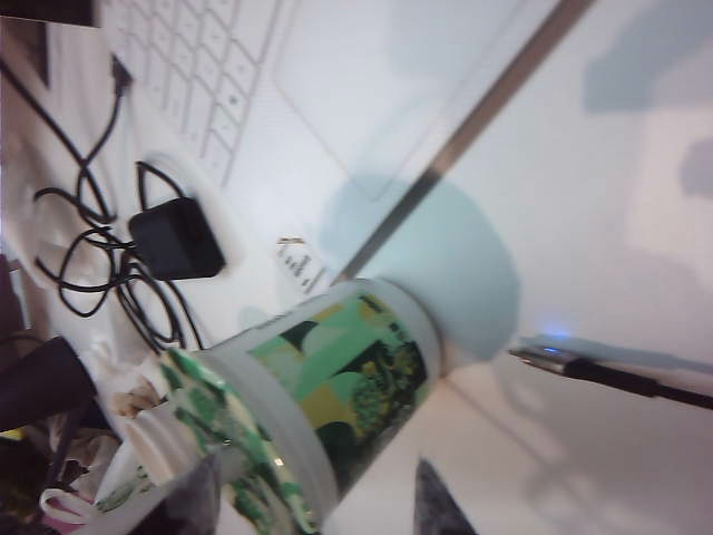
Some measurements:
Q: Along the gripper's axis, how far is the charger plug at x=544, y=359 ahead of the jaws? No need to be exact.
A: About 7cm
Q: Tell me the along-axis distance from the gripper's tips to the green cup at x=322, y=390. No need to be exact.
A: About 6cm
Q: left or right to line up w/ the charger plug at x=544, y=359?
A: Right
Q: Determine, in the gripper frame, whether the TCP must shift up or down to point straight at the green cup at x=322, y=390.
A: Down
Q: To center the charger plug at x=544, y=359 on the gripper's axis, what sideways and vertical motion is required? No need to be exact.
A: 7cm to the right; 4cm down
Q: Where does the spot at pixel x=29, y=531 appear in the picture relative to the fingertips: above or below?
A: Below
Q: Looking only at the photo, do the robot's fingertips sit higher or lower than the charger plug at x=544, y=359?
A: Lower
